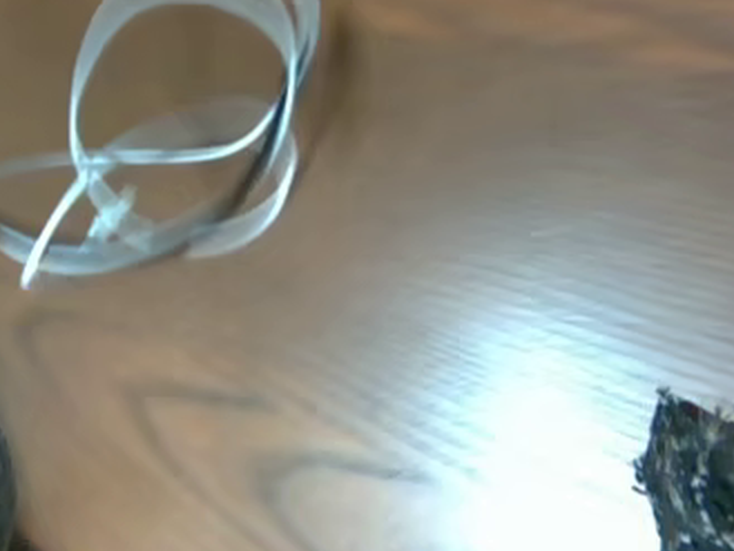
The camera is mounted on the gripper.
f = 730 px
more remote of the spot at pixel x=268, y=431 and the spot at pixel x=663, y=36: The spot at pixel x=268, y=431
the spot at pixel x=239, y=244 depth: 34.6 cm
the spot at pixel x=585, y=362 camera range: 26.8 cm
